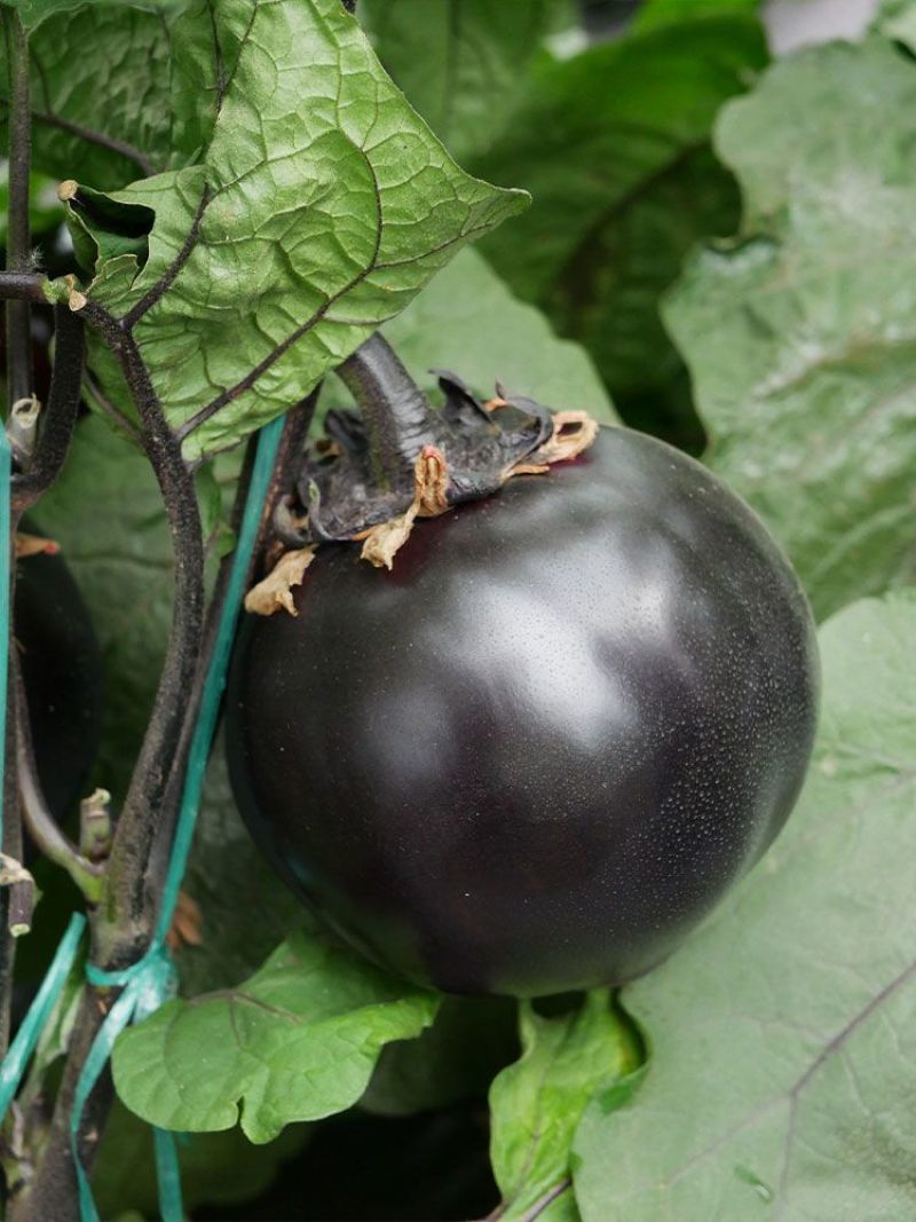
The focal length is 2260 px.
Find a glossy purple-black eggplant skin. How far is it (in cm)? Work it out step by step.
Position in the image: (530, 727)
Endpoints: (276, 864), (794, 581)
Apparent size = √((794 − 276)² + (864 − 581)²) = 590 px
Actual size ≈ 12.0 cm
Depth = focal length × actual size / apparent size = 2260 × 12.0 / 590 = 46.0 cm
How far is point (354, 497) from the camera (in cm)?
48.8
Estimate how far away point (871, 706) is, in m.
0.557
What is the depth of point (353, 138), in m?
0.433
